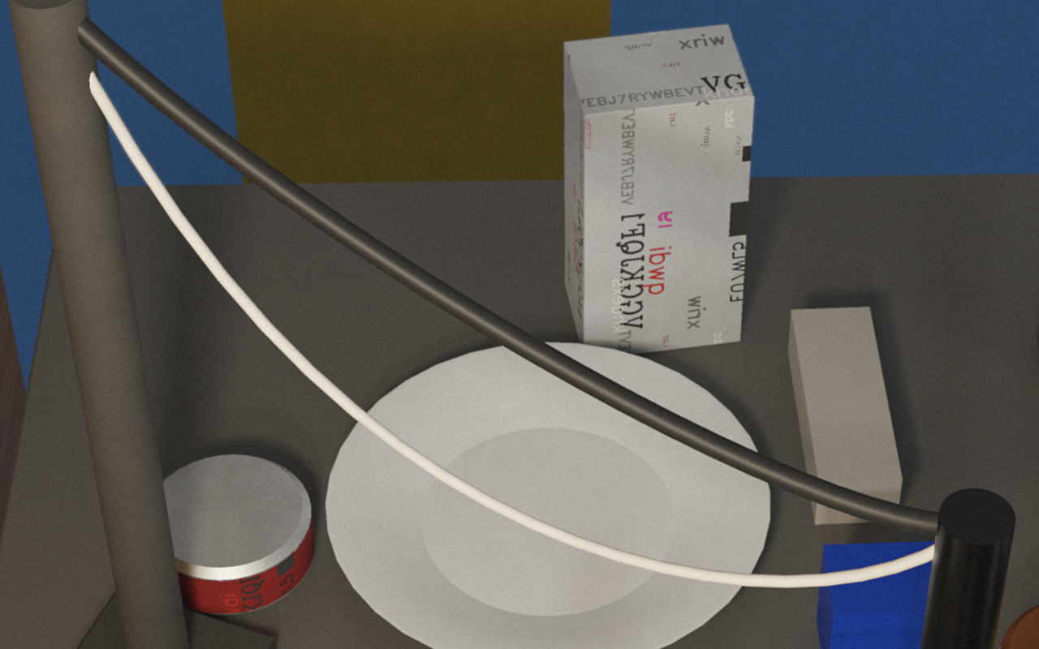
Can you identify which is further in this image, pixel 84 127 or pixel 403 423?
pixel 403 423

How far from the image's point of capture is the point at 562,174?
269.2cm

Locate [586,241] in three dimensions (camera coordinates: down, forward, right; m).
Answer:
(-0.044, 1.421, 0.035)

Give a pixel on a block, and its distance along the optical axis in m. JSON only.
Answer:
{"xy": [842, 406], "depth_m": 1.410}

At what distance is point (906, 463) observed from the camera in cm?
142.4

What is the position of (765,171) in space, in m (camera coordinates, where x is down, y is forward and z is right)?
(-0.172, 3.031, 0.277)

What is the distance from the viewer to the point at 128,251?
1.553 m

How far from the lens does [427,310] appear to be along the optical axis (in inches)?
59.61

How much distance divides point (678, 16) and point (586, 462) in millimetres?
1875

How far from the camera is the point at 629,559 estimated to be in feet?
3.672

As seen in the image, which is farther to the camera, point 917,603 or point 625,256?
point 625,256

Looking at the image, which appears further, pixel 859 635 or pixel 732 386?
pixel 732 386

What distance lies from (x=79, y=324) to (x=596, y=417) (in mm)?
383

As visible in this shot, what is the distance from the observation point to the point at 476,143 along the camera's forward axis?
2.664 m

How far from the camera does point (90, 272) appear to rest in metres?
1.115

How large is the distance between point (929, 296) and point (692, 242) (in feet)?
0.535

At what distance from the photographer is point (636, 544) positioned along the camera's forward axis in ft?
4.529

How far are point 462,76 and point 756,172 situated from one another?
1.762 feet
